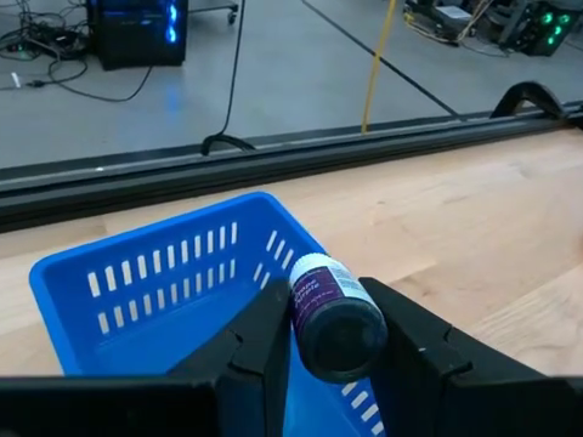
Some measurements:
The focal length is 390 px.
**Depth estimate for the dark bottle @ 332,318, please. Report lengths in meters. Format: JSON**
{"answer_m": 0.08}

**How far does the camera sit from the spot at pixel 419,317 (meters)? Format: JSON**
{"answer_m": 0.08}

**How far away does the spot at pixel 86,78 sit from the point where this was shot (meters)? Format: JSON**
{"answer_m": 1.93}

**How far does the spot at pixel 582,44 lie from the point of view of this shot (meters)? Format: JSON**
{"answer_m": 4.62}

